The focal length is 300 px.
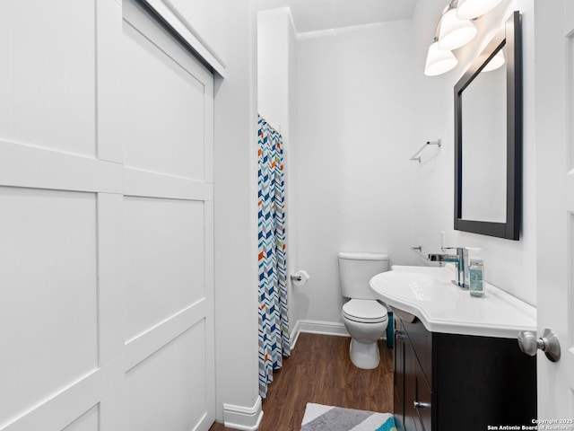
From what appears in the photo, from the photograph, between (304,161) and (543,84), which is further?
(304,161)

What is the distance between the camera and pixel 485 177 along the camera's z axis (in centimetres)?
137

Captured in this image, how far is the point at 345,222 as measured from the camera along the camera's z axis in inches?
107

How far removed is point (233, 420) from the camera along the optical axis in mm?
1529

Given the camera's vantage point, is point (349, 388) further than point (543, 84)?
Yes

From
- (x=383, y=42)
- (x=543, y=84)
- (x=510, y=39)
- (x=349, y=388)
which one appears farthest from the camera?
(x=383, y=42)

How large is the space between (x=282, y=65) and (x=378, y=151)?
3.62 feet

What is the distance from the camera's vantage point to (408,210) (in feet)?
8.53

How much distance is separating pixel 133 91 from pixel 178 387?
3.82 feet

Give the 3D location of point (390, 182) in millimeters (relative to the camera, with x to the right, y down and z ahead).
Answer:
(922, -291, 2627)

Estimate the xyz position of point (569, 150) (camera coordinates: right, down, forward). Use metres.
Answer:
(0.57, -0.13, 0.60)

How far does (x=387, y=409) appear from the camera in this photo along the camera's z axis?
1685mm

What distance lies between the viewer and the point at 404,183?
2.60 metres

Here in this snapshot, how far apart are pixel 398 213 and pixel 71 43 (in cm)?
245

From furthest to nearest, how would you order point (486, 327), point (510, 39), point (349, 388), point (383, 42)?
point (383, 42) > point (349, 388) > point (510, 39) > point (486, 327)

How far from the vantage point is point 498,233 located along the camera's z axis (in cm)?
124

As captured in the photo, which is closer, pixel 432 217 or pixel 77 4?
pixel 77 4

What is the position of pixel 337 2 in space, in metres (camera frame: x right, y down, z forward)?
(0.40, -1.69, 2.34)

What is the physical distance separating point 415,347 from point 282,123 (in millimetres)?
1919

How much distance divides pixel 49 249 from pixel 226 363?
1.11 metres

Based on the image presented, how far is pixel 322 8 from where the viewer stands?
2422mm

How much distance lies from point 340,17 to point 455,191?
6.11 feet

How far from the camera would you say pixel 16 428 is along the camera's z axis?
62 centimetres
